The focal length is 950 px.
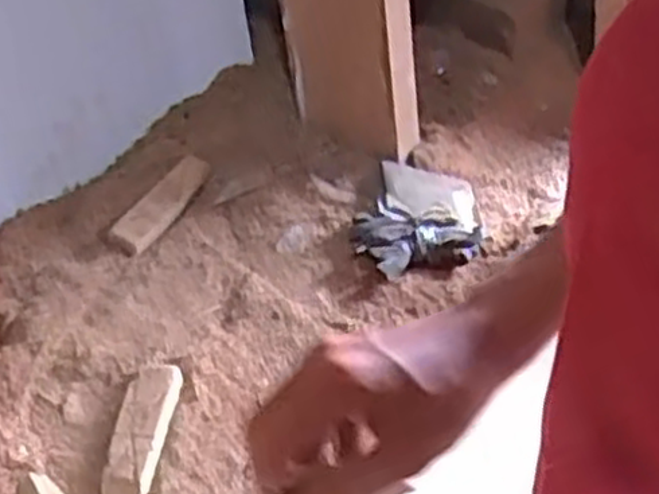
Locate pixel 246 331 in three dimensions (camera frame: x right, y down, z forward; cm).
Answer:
(-7.0, 7.2, 80.3)

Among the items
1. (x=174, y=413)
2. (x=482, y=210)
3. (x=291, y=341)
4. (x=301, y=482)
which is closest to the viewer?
(x=301, y=482)

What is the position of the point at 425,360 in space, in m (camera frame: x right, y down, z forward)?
(0.048, 0.056, 0.472)

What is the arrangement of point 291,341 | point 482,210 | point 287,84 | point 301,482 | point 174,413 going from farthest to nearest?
point 287,84
point 482,210
point 291,341
point 174,413
point 301,482

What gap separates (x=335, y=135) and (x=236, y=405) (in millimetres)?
361

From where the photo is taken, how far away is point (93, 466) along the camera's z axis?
71.5cm

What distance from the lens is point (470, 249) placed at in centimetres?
85.7

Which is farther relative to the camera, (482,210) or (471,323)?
(482,210)

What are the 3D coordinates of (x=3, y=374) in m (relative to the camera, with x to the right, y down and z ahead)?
(-0.258, 0.101, 0.752)

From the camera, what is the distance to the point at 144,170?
3.093 ft

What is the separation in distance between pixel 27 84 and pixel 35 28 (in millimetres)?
50

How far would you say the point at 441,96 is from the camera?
3.479 ft

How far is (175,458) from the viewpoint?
69.7cm

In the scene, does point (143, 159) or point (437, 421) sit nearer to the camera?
point (437, 421)

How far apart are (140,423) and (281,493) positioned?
267 millimetres

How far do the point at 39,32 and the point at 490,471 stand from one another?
21.55 inches

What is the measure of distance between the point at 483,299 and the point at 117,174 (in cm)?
53.5

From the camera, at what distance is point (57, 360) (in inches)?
30.36

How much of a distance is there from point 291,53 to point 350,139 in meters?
0.109

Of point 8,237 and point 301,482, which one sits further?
point 8,237

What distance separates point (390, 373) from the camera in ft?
1.504

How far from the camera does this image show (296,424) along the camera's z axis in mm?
469

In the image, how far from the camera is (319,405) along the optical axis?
1.543 ft
